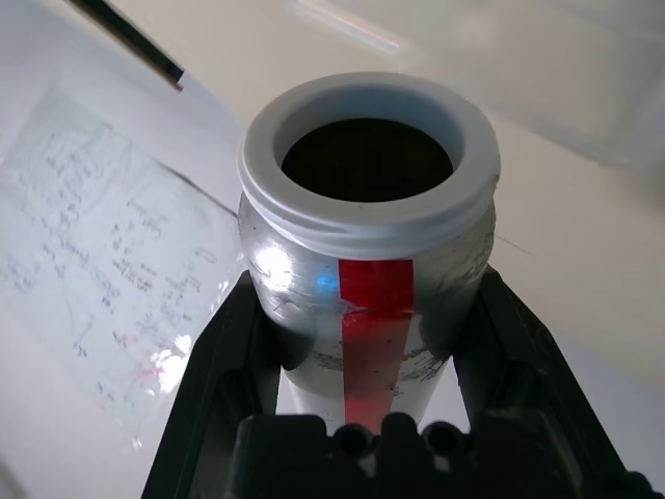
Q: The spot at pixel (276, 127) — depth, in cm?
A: 8 centimetres
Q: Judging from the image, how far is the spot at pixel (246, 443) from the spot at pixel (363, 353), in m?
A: 0.03 metres
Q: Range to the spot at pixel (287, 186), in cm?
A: 7 centimetres
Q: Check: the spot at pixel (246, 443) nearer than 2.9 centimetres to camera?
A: no
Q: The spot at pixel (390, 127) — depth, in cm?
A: 9 centimetres
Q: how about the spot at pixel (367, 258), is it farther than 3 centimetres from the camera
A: yes
